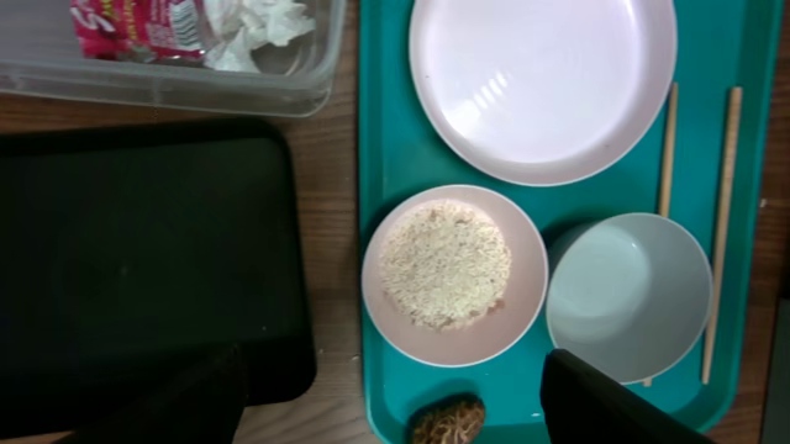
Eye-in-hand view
Left or right: which lateral move takes the gripper away from the round white plate seen at (541, 73)?
Answer: left
Would a person carrying the teal tray seen at (728, 28) over to the round white plate seen at (541, 73) have to move it toward the right or the left side of the photo?
Answer: left
